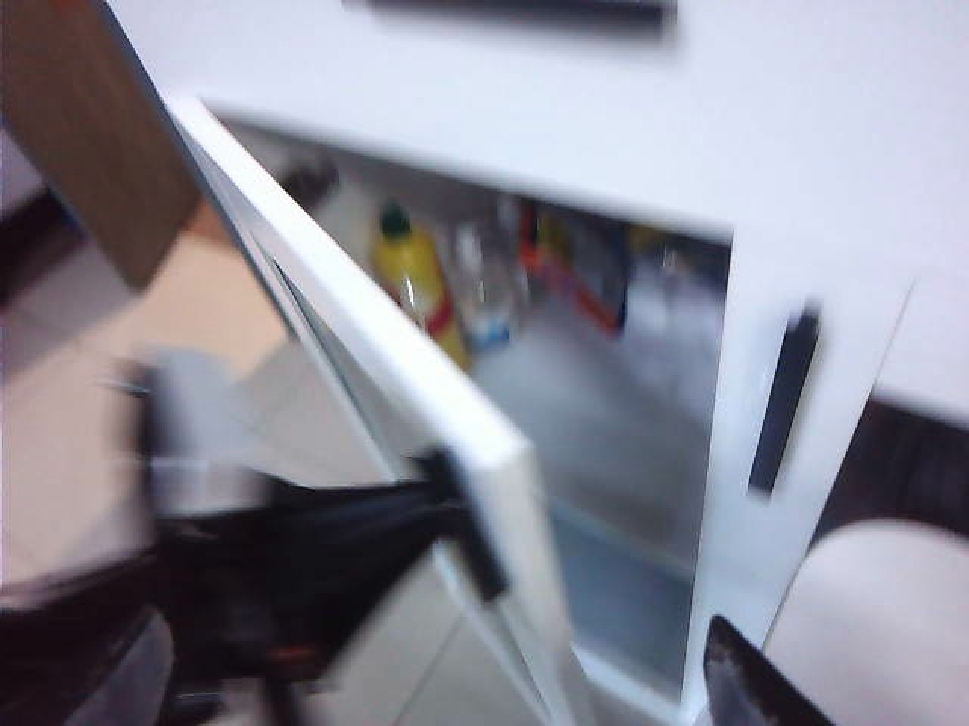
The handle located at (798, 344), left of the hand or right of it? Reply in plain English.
To bring the tool in line with the handle located at (798, 344), nudge it right.
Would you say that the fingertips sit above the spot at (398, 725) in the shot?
Yes.
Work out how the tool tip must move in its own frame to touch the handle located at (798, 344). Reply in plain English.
Using the gripper's own axes, the move from the fingertips to the handle located at (798, 344) is 13.3 cm to the right, 6.4 cm down and 19.2 cm forward.
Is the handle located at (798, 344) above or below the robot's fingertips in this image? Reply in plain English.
In the image, the handle located at (798, 344) is above the robot's fingertips.
